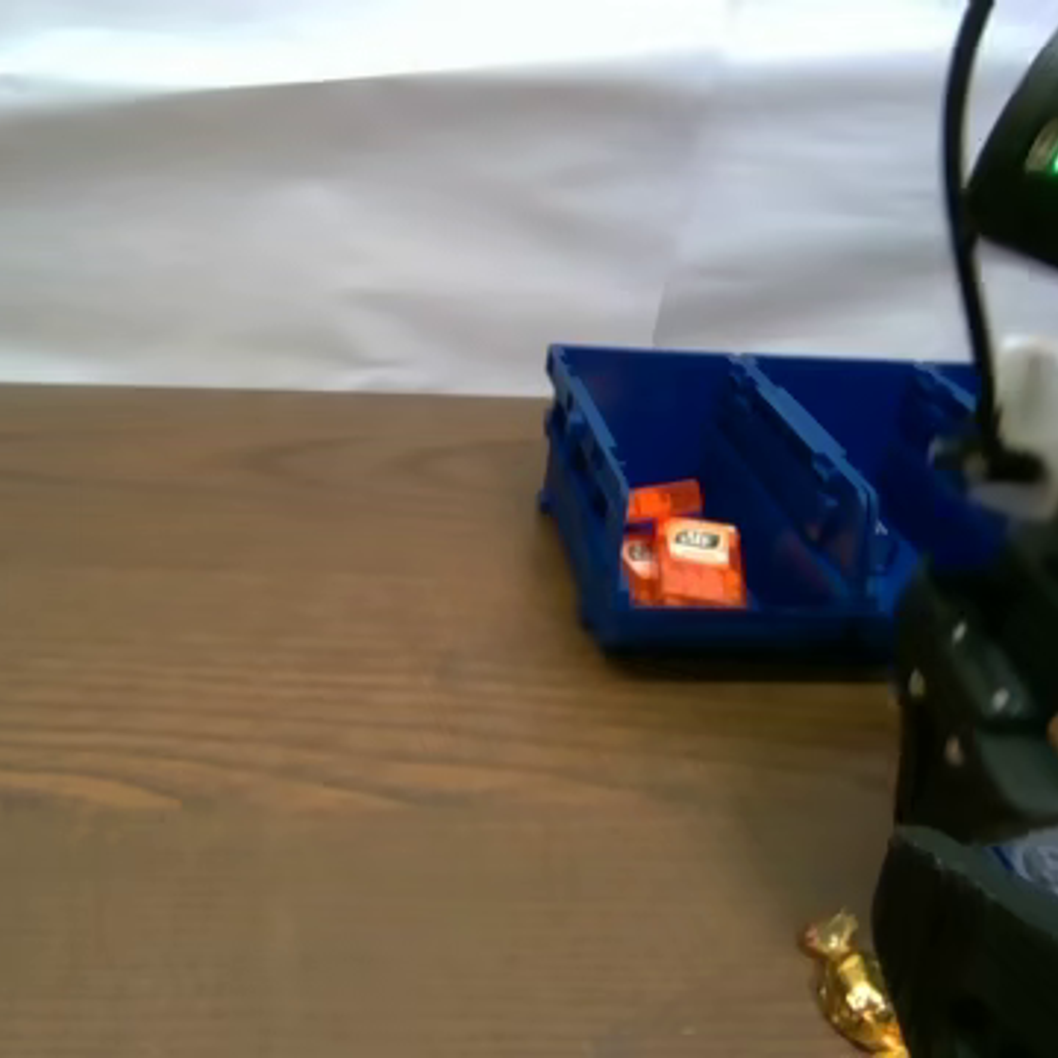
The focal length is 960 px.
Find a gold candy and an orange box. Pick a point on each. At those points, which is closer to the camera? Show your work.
Gold candy: pixel (850, 994), depth ≈ 26.9 cm
Orange box: pixel (700, 553), depth ≈ 41.0 cm
Depths: 26.9 < 41.0
Closer: gold candy
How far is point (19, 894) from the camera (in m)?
0.288
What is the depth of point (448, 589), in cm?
44.1
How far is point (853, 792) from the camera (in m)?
0.343
